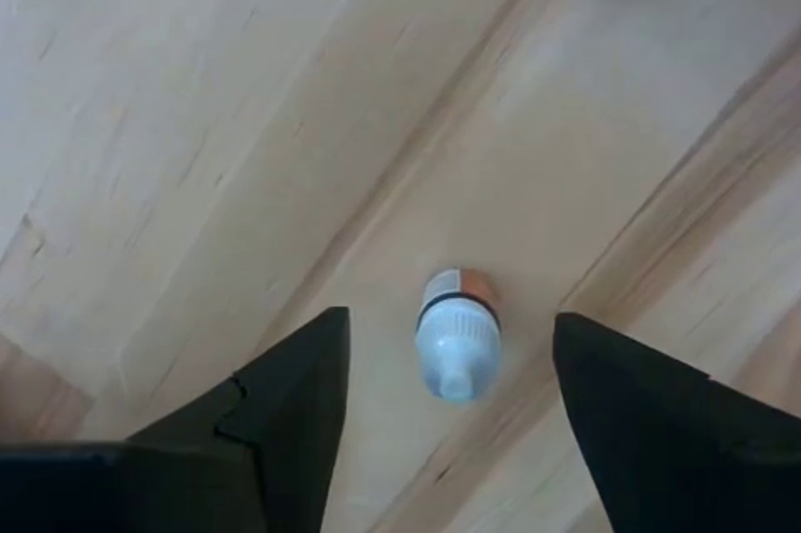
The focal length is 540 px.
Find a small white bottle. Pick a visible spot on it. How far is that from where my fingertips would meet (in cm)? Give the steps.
Where the fingertips would meet: at (454, 332), depth ≈ 11.0 cm
Small white bottle: at (457, 333), depth ≈ 11.2 cm
Forward = object depth - fingertip depth = 11.2 - 11.0 = 0.2 cm
Right of the fingertips ≈ 0.1 cm
Down from the fingertips ≈ 0.1 cm
Straight-line distance = √(forward² + right² + down²) = √(0.2² + 0.1² + 0.1²) = 0.2 cm
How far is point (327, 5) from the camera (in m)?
0.126
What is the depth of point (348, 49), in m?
0.128
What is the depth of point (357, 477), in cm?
15.3
